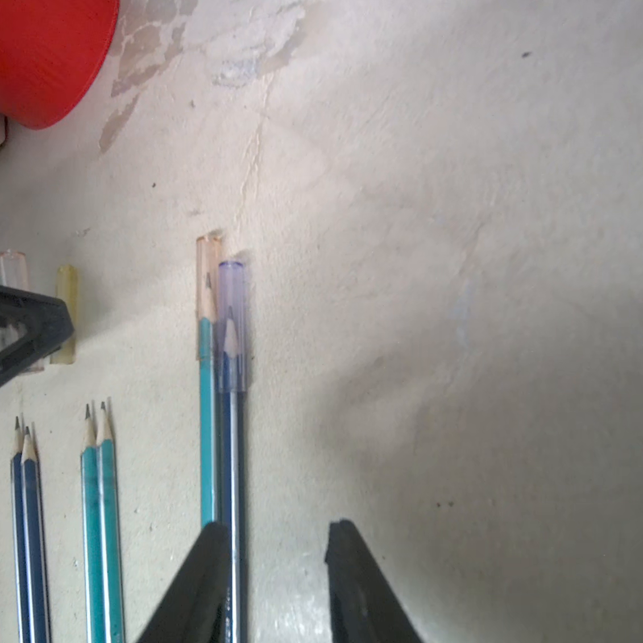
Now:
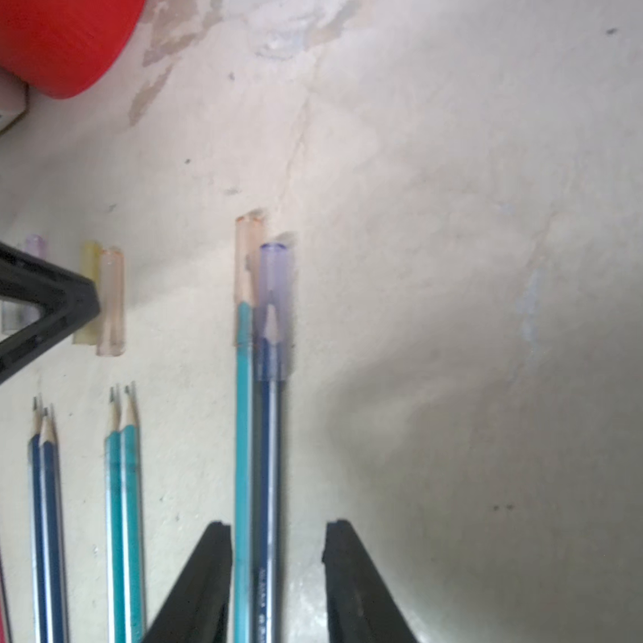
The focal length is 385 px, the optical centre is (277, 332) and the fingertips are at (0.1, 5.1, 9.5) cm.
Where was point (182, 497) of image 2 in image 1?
[154, 507]
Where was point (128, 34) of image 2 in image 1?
[98, 67]
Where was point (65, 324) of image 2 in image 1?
[32, 349]
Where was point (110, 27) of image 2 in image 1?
[79, 61]
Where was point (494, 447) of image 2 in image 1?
[435, 446]
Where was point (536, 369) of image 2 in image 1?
[470, 372]
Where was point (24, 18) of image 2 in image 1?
out of view
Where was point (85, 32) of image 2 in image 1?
[55, 67]
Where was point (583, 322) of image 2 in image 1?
[510, 325]
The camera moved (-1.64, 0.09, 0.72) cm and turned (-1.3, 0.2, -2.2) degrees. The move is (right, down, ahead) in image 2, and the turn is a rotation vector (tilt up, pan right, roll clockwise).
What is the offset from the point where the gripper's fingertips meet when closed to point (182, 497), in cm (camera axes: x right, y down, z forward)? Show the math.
Match in image 1: (154, 507)
Lens distortion: small
Corrected for the turn = (154, 507) rotated by (1.3, -0.2, 2.2) degrees = (147, 492)
Disparity in x = 147 - 182 = -35 px
Pixels from centre = 147 - 277 = -130 px
Depth = (focal length × move right - pixels from centre × move ahead) / disparity = (385 × (-1.64) - (-130) × 0.72) / (-35) = (-631.4 - (-93.6)) / (-35) = -537.8 / (-35) = 15.4 cm
Right of the camera ≈ -3.8 cm
Down from the camera ≈ 6.1 cm
Offset = (right, down, depth) - fingertips = (-3.8, 6.1, 15.4) - (0.1, 5.1, 9.5) = (-3.9, 1.0, 5.9) cm
Between the fingers? no
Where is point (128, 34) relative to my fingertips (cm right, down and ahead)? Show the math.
Match in image 1: (98, 67)
Lens distortion: small
Corrected for the turn = (98, 67) rotated by (1.3, -0.2, 2.2) degrees = (104, 47)
Disparity in x = 104 - 128 = -24 px
Pixels from centre = 104 - 277 = -173 px
Depth = (focal length × move right - pixels from centre × move ahead) / disparity = (385 × (-1.64) - (-173) × 0.72) / (-24) = (-631.4 - (-124.56)) / (-24) = -506.84 / (-24) = 21.1 cm
Right of the camera ≈ -8.2 cm
Down from the camera ≈ -15.2 cm
Offset = (right, down, depth) - fingertips = (-8.2, -15.2, 21.1) - (0.1, 5.1, 9.5) = (-8.3, -20.3, 11.6) cm
Between the fingers? no
